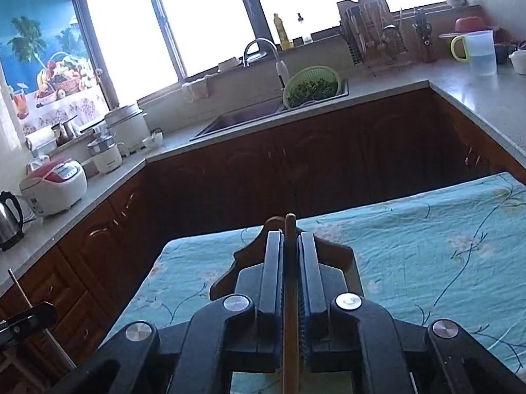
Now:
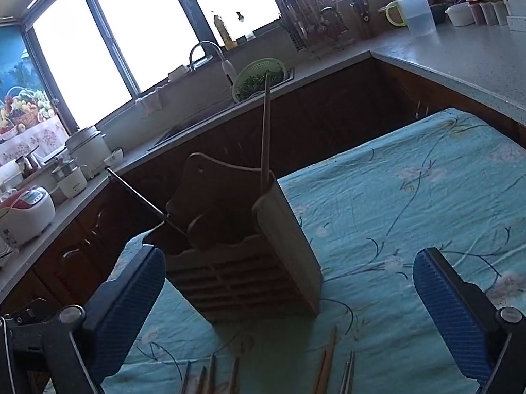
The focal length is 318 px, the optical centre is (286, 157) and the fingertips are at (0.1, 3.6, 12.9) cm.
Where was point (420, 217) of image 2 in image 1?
[465, 293]
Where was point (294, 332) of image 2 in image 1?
[339, 385]
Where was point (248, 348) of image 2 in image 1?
[295, 392]
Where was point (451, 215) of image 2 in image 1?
[493, 298]
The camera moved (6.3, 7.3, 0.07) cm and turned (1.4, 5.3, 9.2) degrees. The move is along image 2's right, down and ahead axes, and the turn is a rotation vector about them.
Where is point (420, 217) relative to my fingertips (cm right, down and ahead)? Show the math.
Same point in image 1: (465, 293)
Lens distortion: too large to triangulate
Estimated depth ≈ 33.6 cm
Right of the camera ≈ 15.3 cm
Down from the camera ≈ 6.8 cm
Offset = (right, down, depth) - fingertips = (15.3, 6.8, 33.6) - (0.1, 3.6, 12.9) = (15.2, 3.2, 20.7) cm
If I closed now, would that point be between the fingertips? no
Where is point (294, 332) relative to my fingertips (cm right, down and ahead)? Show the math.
Same point in image 1: (339, 385)
Lens distortion: too large to triangulate
Estimated depth ≈ 27.3 cm
Right of the camera ≈ 0.9 cm
Down from the camera ≈ 16.9 cm
Offset = (right, down, depth) - fingertips = (0.9, 16.9, 27.3) - (0.1, 3.6, 12.9) = (0.8, 13.3, 14.4) cm
If I closed now, would that point be between the fingertips? no
